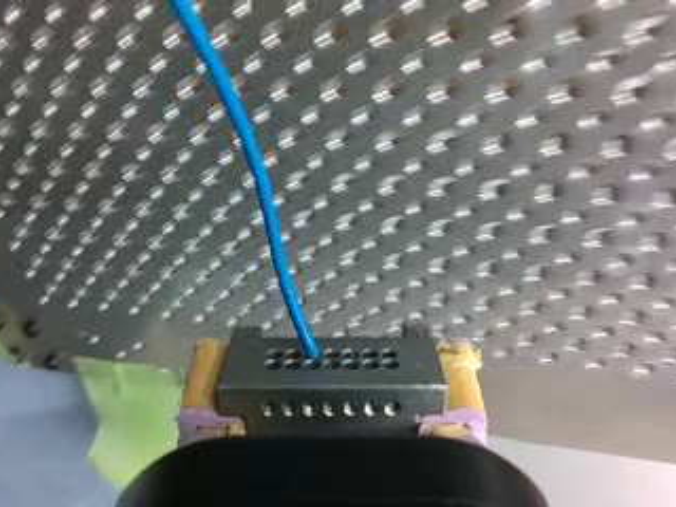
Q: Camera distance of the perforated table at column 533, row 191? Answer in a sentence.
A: I'd say 9.5 in.
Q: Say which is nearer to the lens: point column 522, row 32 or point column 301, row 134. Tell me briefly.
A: Point column 522, row 32, it seems.
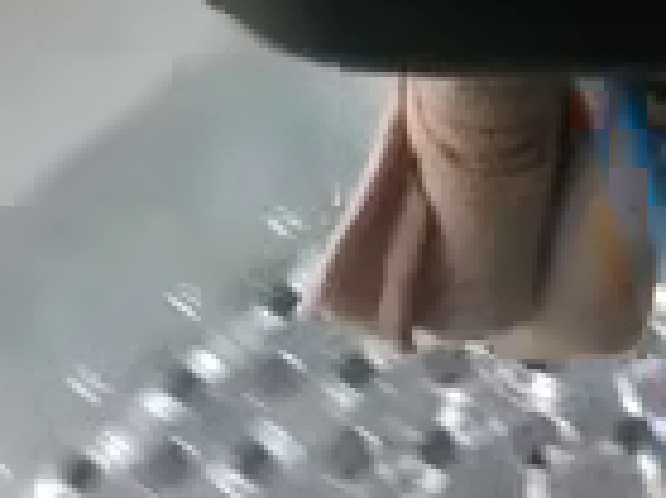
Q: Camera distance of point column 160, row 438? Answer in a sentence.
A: I'd say 8.8 in.
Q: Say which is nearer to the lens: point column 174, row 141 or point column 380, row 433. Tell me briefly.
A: Point column 380, row 433, it seems.
